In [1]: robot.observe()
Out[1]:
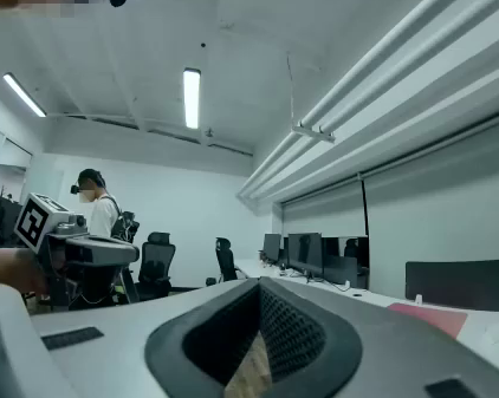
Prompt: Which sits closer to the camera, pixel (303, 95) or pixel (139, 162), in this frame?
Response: pixel (303, 95)

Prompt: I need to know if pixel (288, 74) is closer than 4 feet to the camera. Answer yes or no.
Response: no

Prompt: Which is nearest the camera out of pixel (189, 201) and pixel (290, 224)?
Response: pixel (290, 224)

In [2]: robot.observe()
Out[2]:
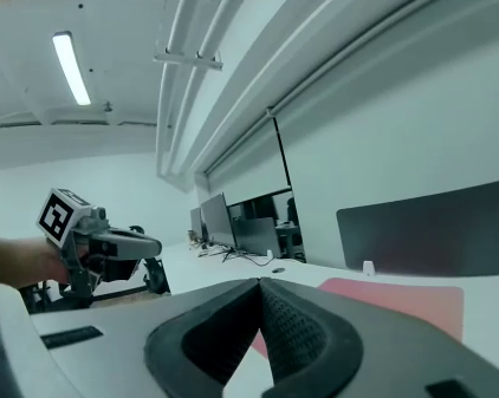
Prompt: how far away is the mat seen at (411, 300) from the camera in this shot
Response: 1.1 feet

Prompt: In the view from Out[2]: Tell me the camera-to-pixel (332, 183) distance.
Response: 3.1 feet

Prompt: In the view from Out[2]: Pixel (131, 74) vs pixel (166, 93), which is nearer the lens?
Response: pixel (166, 93)

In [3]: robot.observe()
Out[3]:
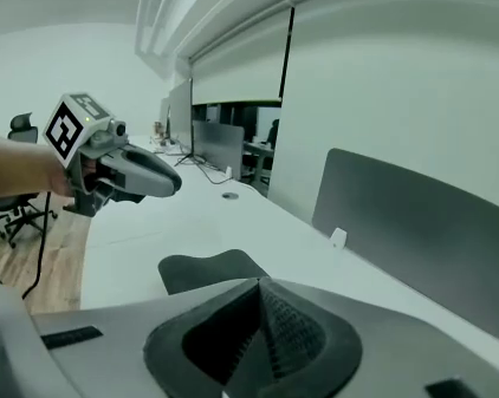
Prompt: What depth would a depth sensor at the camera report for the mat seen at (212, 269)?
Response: 1.1 feet

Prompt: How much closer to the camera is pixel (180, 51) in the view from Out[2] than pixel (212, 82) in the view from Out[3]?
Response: 2.3 feet

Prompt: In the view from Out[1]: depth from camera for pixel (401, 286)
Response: 3.4 feet

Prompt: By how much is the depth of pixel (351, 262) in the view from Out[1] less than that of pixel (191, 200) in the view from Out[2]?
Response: 6.0 feet

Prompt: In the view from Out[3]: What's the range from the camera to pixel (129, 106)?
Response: 7.5 feet

